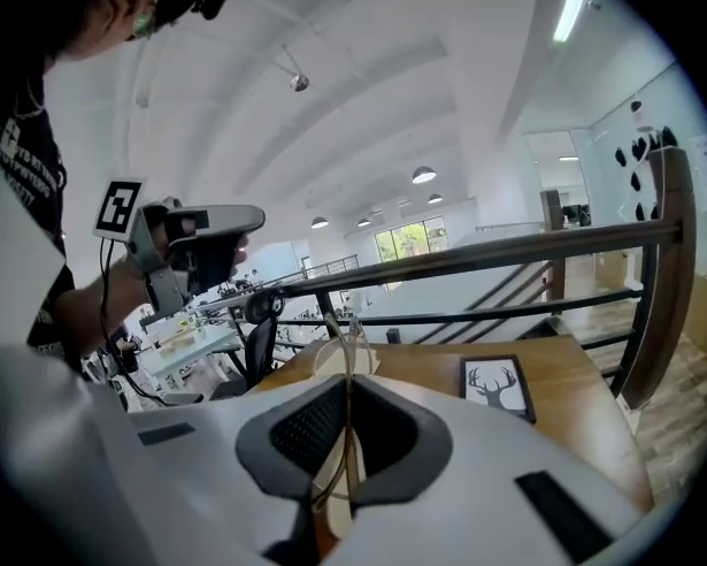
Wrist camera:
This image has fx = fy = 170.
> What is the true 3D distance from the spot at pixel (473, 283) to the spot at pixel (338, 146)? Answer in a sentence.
distance from the spot at pixel (473, 283) to the spot at pixel (338, 146) is roughly 3.84 m
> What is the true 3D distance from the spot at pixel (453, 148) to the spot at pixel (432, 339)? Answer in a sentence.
distance from the spot at pixel (453, 148) to the spot at pixel (432, 339) is roughly 5.08 m
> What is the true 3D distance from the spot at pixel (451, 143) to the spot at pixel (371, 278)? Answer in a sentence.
distance from the spot at pixel (451, 143) to the spot at pixel (371, 278) is roughly 5.31 m
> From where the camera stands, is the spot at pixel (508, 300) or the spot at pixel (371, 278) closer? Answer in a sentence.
Looking at the spot at pixel (508, 300) and the spot at pixel (371, 278), what sits nearer the lens is the spot at pixel (371, 278).
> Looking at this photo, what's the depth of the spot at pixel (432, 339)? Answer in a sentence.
Looking through the camera, the spot at pixel (432, 339) is about 2.04 m away.
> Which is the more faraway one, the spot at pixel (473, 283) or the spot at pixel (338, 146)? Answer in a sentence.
Measured from the camera, the farther of the spot at pixel (473, 283) and the spot at pixel (338, 146) is the spot at pixel (338, 146).
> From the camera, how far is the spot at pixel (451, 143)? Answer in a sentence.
The depth of the spot at pixel (451, 143) is 3.54 m.
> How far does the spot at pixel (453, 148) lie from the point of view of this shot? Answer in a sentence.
Looking through the camera, the spot at pixel (453, 148) is about 3.76 m away.
